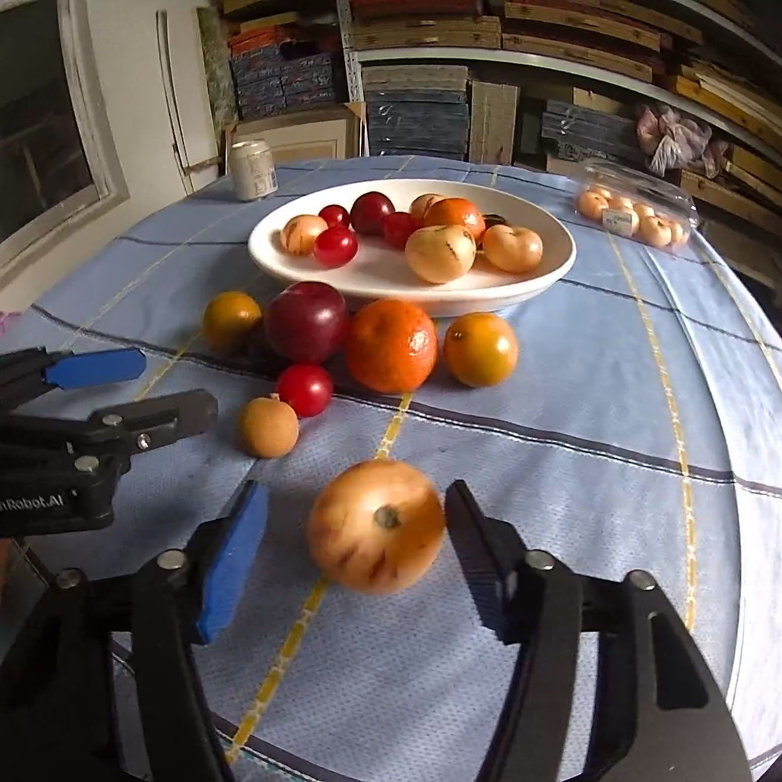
1. Width across the smaller orange-yellow fruit at column 267, row 421, please. In cm, please. Round it.
3 cm
2. How far is the plate at column 378, row 272 to the smaller orange-yellow fruit at column 267, row 421?
[A] 46 cm
[B] 15 cm
[C] 27 cm
[D] 9 cm
[B]
3. Next: the smaller orange-yellow fruit at column 267, row 421 or the plate, which is closer to the camera?
[A] the plate
[B] the smaller orange-yellow fruit
[B]
